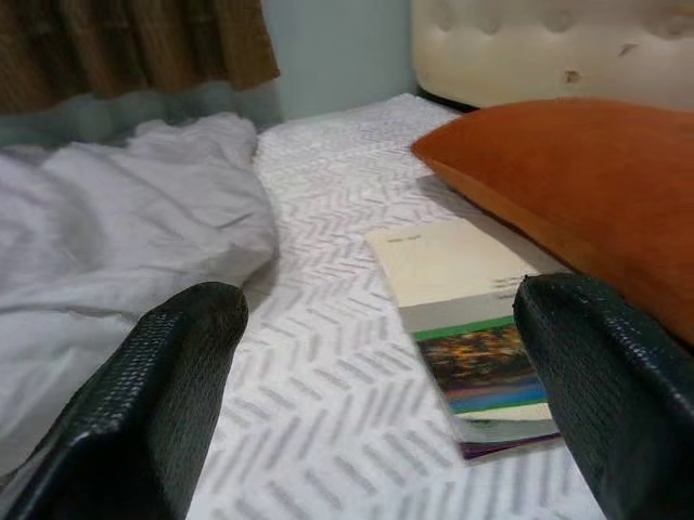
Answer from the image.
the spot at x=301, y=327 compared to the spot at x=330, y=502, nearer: the spot at x=330, y=502
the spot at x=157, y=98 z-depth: 0.904 meters
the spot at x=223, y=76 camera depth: 0.891 meters
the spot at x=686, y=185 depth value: 0.290 meters
